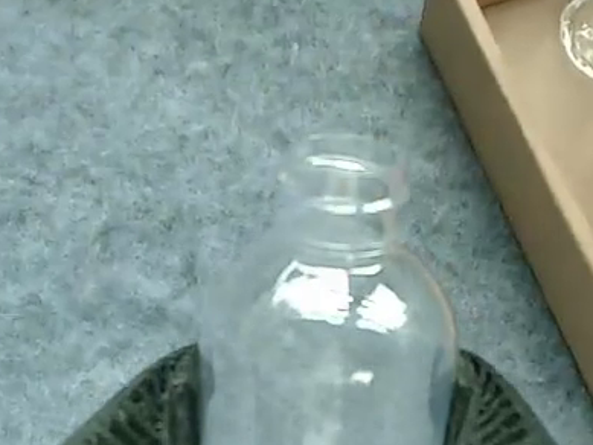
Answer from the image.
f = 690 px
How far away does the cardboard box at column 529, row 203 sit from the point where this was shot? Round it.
8 inches
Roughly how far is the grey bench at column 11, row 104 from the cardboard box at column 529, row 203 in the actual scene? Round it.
7 inches
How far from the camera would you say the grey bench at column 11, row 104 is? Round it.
9 inches
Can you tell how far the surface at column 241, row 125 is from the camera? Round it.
9 inches
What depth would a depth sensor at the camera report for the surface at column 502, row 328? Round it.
9 inches
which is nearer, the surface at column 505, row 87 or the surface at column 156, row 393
the surface at column 156, row 393
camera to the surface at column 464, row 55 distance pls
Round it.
8 inches
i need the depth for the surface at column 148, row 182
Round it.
9 inches
